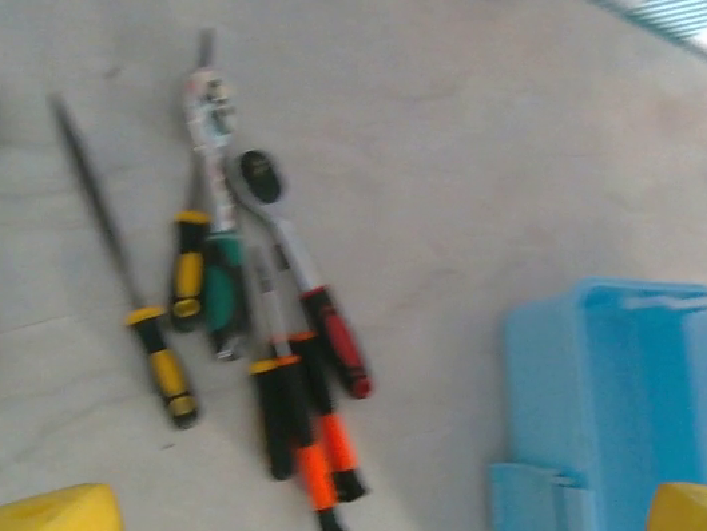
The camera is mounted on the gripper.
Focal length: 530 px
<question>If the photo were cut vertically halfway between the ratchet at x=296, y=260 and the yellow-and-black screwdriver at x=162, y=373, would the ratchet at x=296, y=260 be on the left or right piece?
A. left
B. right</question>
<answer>B. right</answer>
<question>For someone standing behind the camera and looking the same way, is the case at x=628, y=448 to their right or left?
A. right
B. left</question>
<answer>A. right</answer>
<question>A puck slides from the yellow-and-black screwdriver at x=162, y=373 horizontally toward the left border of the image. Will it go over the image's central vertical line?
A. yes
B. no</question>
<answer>B. no</answer>
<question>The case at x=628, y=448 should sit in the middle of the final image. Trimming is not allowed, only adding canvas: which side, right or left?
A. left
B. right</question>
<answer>B. right</answer>
